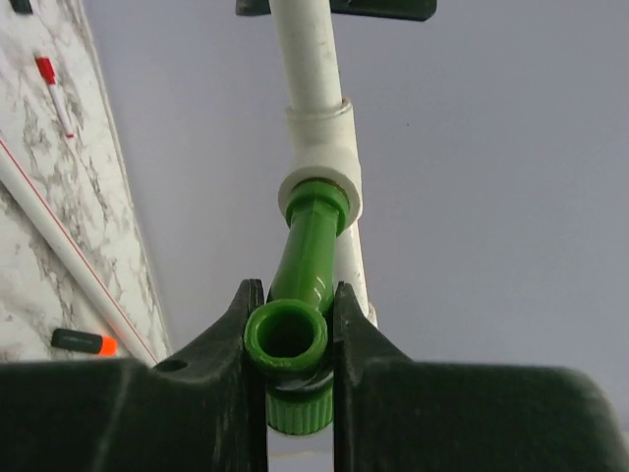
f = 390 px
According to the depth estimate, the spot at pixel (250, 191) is 67 centimeters from the camera.
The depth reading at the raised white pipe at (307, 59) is 15 centimeters.
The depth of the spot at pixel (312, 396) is 11 centimeters.
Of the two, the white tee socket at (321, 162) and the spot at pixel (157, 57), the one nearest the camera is the white tee socket at (321, 162).
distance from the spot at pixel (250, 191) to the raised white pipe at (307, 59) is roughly 53 centimeters
